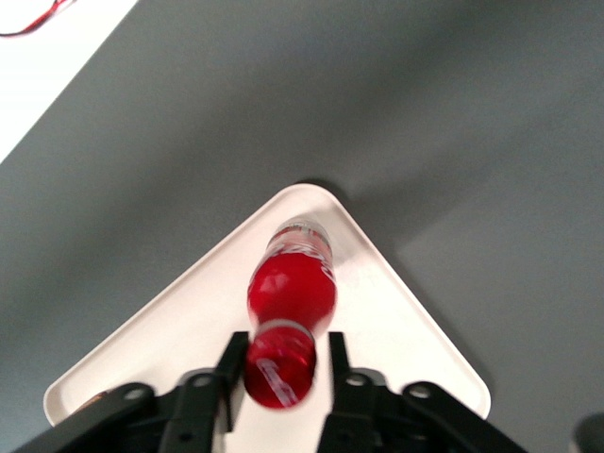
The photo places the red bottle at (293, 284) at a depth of 165 millimeters.
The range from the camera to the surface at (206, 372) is 115 millimeters.
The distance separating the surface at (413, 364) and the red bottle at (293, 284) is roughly 199 millimeters.
